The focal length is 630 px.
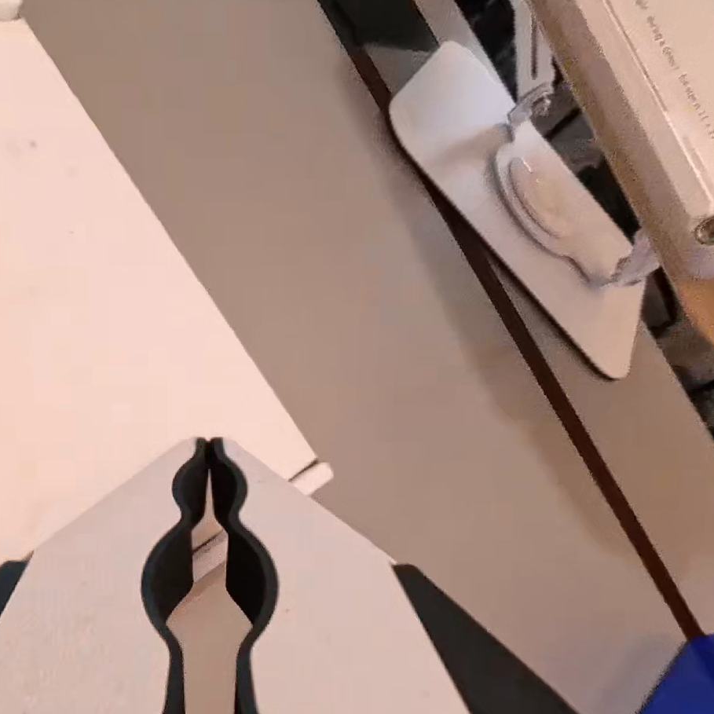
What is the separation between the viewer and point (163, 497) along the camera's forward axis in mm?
102

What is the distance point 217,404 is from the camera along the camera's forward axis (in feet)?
0.526

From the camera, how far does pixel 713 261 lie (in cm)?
31.5

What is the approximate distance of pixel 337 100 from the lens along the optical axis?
391 millimetres

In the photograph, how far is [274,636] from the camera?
2.98 inches

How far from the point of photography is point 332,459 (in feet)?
0.839

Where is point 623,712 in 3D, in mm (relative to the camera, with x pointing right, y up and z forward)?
(123, -169, 304)

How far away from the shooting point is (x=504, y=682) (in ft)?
0.247

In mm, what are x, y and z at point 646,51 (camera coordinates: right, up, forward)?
(113, 120, 339)

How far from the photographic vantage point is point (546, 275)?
452 millimetres

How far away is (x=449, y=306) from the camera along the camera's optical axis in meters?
0.370

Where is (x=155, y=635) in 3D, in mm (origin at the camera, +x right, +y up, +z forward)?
(-25, -35, 72)
